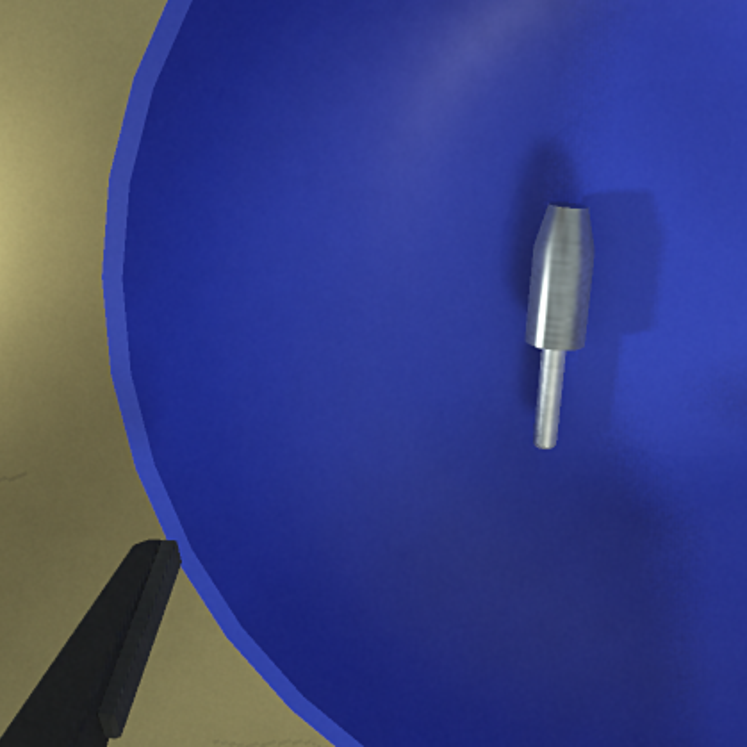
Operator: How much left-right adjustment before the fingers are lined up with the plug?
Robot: Right 0.5 centimeters.
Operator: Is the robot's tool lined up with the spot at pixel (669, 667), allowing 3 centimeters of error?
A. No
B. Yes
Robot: A. No
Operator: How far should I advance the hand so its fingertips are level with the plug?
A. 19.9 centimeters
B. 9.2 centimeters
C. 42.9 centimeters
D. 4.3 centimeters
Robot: D. 4.3 centimeters
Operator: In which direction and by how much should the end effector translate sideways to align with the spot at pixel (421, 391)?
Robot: Left 1.8 centimeters.
